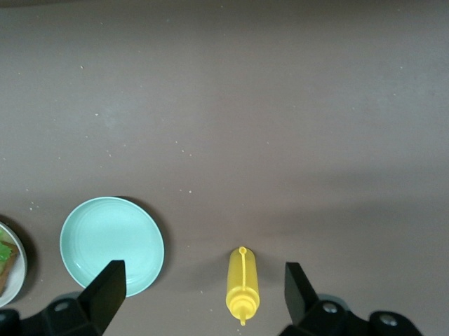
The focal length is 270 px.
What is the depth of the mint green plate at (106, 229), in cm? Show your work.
Actual size ≈ 19.7 cm
Edges: (61, 233), (163, 256)
Size in pixels = √((163 − 61)² + (256 − 233)²) = 105 px
Depth = focal length × actual size / size in pixels = 270 × 19.7 / 105 = 50.7 cm
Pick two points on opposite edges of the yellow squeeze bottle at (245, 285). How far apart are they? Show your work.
Actual size ≈ 4.7 cm
Edges: (227, 285), (257, 285)
Size in pixels = 257 − 227 = 30 px
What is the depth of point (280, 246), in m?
0.511
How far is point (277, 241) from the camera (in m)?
0.510
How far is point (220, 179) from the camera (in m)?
0.502
